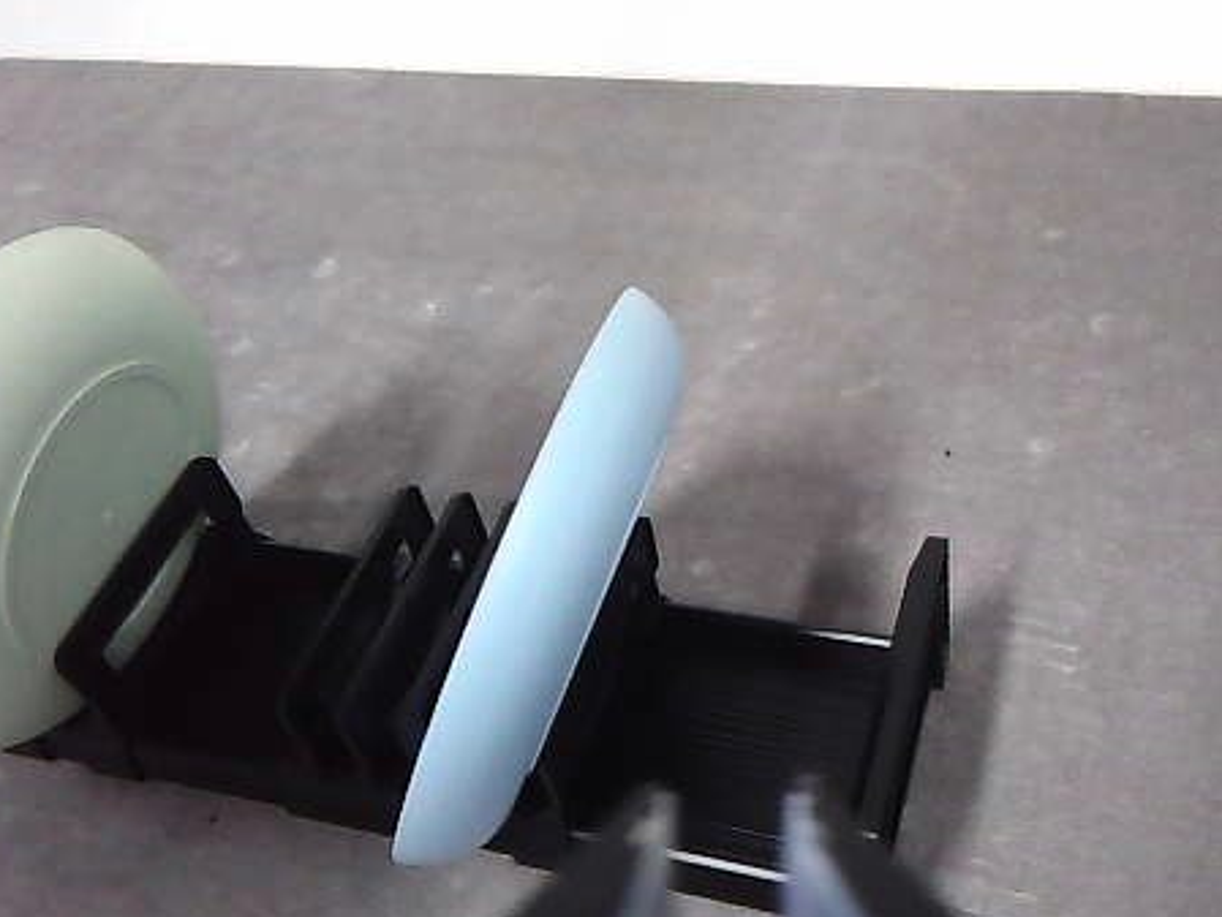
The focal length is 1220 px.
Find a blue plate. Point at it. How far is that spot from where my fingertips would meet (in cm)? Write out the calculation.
Where the fingertips would meet: pixel (730, 815), depth ≈ 13.4 cm
Blue plate: pixel (534, 586), depth ≈ 30.6 cm
Ahead = object depth − fingertip depth = 30.6 − 13.4 = 17.2 cm
Right of the fingertips ≈ -4.9 cm
Down from the fingertips ≈ -2.4 cm
Total distance = √(ahead² + right² + down²) = √(17.2² + (-4.9)² + (-2.4)²) = 18.0 cm
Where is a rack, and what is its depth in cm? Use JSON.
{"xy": [768, 706], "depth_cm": 47.4}
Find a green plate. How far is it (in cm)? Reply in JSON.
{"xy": [14, 491], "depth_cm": 39.3}
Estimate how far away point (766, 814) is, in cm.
44.7
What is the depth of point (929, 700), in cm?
47.3
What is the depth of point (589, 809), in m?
0.446
